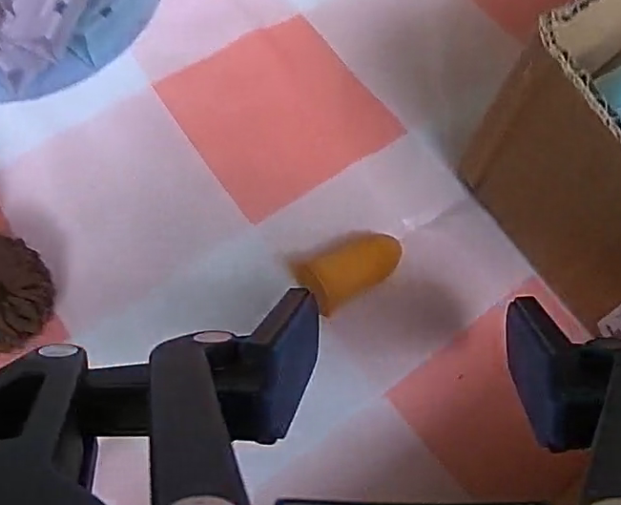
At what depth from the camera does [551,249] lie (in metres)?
0.182

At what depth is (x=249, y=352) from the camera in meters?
0.107

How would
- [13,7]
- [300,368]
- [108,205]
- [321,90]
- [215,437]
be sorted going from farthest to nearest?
[321,90] > [108,205] > [13,7] > [300,368] > [215,437]

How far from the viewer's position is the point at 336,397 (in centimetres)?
17.6

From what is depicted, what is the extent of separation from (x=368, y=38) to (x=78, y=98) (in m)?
0.094

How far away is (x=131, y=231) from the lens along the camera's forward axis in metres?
0.188

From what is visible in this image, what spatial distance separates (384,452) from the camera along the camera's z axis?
17.2 centimetres

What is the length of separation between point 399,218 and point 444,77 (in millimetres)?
54

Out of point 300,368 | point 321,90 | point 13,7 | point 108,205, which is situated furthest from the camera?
point 321,90

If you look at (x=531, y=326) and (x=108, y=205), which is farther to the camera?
(x=108, y=205)

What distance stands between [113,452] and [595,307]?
0.420 feet

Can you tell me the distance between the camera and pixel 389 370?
0.591ft

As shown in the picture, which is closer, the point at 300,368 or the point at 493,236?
the point at 300,368

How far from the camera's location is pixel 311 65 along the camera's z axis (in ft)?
0.707

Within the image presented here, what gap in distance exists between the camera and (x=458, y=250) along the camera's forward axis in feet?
0.641

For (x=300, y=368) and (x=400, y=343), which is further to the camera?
(x=400, y=343)

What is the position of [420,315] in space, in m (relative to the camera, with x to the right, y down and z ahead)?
(0.029, 0.017, 0.187)

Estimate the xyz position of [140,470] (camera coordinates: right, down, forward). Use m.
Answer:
(-0.041, 0.052, 0.162)

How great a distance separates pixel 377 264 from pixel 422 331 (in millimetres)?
22

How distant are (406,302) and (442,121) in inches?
2.35

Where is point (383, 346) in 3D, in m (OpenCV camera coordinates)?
(0.018, 0.024, 0.182)

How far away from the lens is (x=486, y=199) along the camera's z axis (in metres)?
0.196
